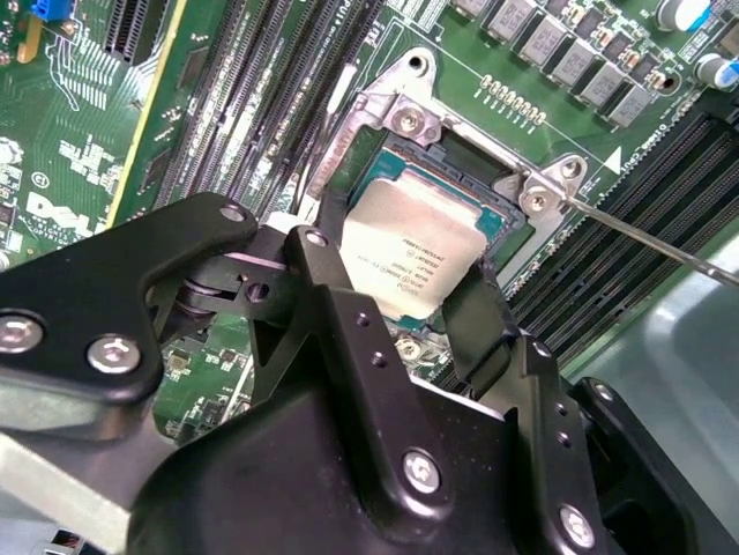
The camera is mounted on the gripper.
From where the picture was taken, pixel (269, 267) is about 0.102 metres away.
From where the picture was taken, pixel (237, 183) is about 0.139 metres away.
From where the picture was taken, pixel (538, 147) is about 0.134 metres away.
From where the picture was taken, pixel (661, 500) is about 0.088 metres away.
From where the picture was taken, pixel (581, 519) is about 0.069 metres away.
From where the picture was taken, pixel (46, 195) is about 0.144 metres away.
